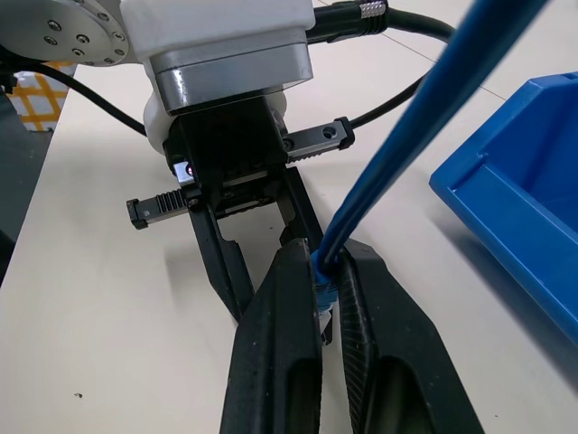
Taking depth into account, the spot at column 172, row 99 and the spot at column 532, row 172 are 19.1 cm apart.
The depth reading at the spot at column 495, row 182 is 16.2 cm.
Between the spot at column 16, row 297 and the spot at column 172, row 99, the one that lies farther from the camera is the spot at column 16, row 297.
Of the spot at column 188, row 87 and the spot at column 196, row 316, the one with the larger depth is the spot at column 196, row 316.
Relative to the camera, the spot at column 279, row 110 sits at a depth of 16.0 cm.
